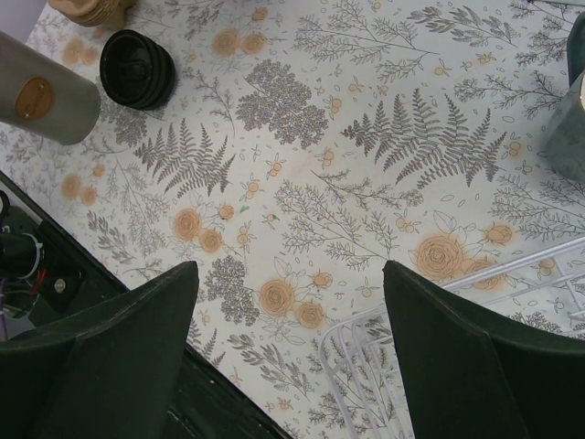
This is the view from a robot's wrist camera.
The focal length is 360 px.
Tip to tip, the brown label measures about 5.5 cm.
